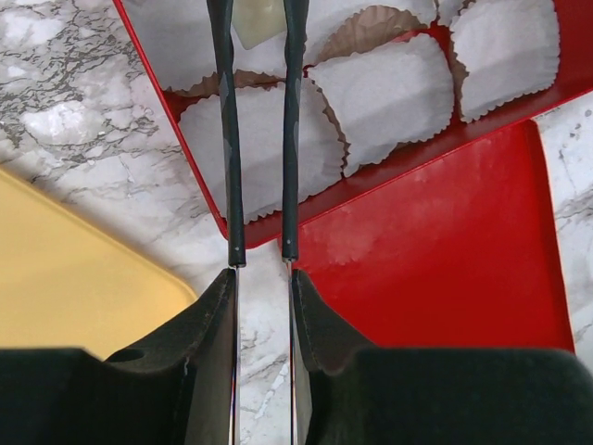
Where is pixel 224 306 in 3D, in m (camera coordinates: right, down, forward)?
(-0.019, 0.022, 0.106)

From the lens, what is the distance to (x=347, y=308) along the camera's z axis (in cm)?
29.2

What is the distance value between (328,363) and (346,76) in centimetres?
21.3

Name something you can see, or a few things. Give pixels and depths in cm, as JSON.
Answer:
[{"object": "white paper cups", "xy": [388, 93], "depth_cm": 25.6}, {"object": "red box", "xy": [592, 56], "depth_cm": 24.6}, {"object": "pale chocolate cube", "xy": [257, 20], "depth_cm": 21.7}]

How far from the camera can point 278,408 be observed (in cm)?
30.2

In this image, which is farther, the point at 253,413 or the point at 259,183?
the point at 253,413

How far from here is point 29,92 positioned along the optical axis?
20.8 cm

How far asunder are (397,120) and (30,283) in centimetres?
24.7

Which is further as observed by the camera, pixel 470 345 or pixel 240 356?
pixel 470 345

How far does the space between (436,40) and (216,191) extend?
0.163 metres

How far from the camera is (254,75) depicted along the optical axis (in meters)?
0.211

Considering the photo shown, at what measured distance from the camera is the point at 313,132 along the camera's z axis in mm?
248

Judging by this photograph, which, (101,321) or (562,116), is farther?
(562,116)

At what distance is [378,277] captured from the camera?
29.2cm

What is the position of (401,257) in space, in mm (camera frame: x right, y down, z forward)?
(76, 25, 293)

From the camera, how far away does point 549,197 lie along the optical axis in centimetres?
30.4

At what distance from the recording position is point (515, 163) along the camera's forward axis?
29.8cm

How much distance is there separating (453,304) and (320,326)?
26.0 centimetres
